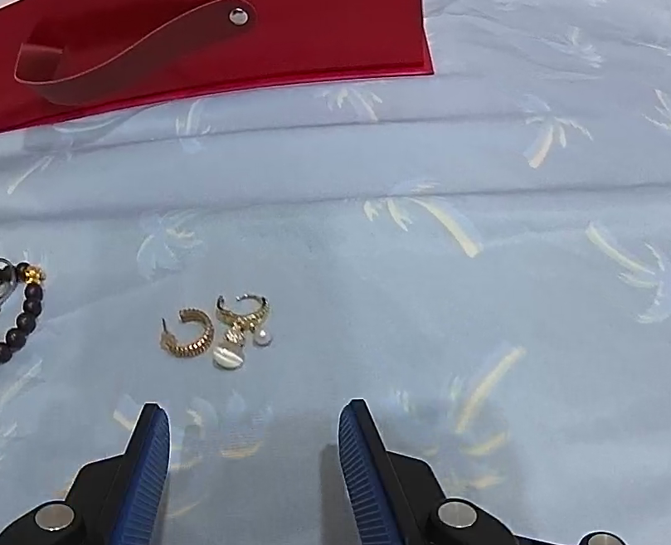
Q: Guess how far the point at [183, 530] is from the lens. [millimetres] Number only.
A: 125
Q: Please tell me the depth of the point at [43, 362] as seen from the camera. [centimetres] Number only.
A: 16.6
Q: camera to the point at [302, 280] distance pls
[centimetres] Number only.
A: 17.8
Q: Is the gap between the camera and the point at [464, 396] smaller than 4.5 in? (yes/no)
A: No.
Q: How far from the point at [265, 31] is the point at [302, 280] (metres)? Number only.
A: 0.151
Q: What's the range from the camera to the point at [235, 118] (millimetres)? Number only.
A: 253
